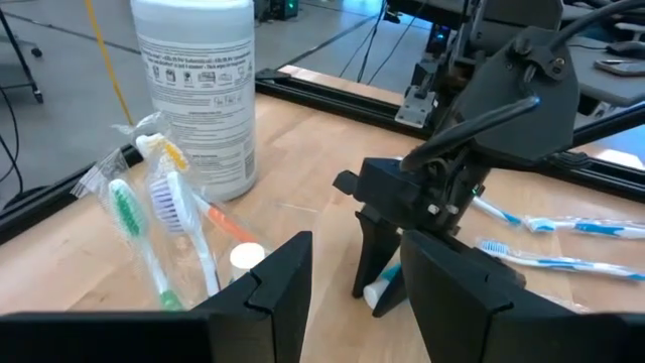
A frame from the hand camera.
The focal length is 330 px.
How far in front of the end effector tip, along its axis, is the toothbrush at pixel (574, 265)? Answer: ~21.3 centimeters.
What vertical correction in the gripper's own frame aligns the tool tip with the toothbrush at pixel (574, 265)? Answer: 15.3 centimeters down.
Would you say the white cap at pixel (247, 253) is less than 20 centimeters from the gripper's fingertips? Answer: Yes.
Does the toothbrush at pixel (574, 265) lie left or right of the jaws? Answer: Right.
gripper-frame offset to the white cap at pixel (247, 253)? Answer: 6.2 centimeters left; 6.1 centimeters down; 9.0 centimeters forward.
